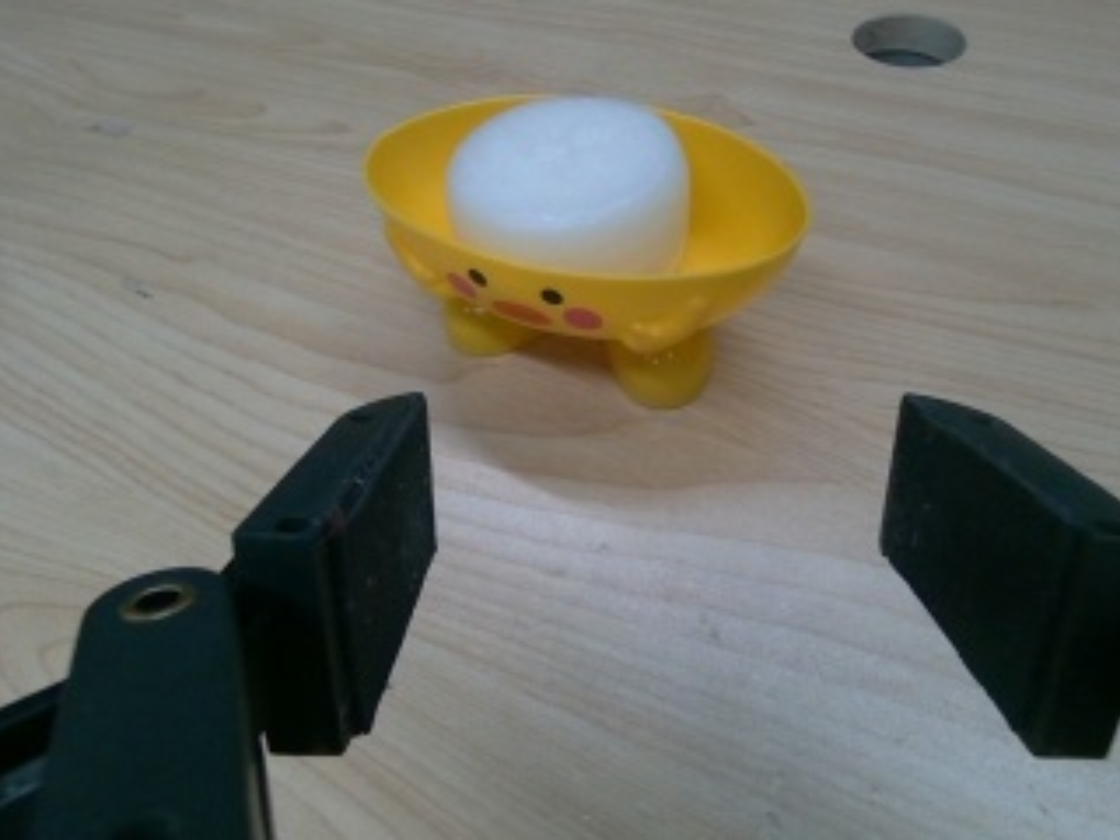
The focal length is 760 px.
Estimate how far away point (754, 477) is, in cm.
20.8
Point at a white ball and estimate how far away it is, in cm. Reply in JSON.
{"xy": [568, 180], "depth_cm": 19.0}
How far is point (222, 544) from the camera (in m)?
0.208
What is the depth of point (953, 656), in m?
0.174
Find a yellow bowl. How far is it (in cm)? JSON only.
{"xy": [512, 302], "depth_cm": 19.6}
